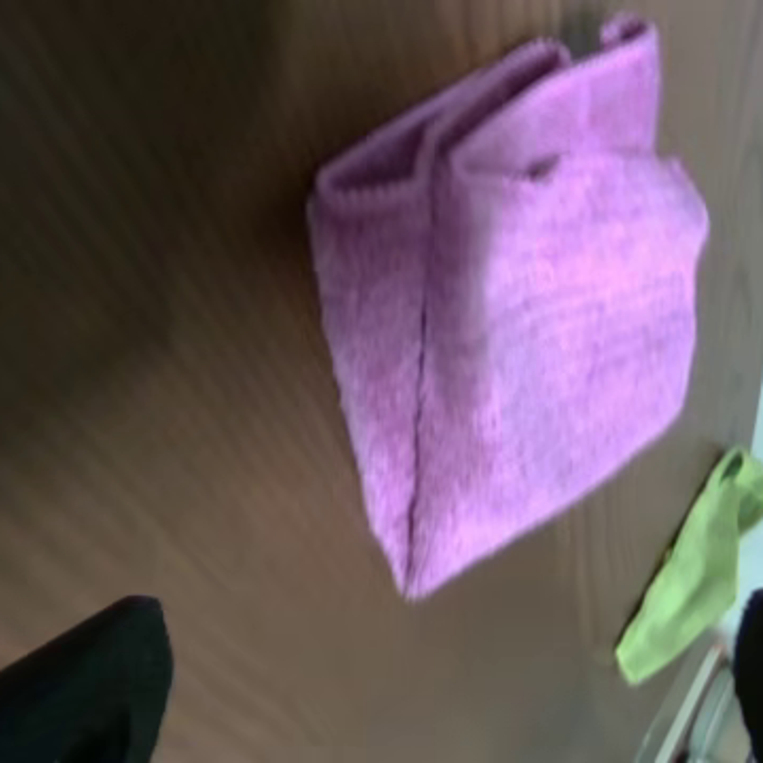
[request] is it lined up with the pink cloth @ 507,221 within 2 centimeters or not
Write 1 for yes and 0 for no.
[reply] 0
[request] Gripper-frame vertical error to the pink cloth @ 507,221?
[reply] The gripper should go 1.3 inches up.
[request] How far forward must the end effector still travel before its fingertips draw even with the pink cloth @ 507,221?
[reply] Estimated 4.0 inches.
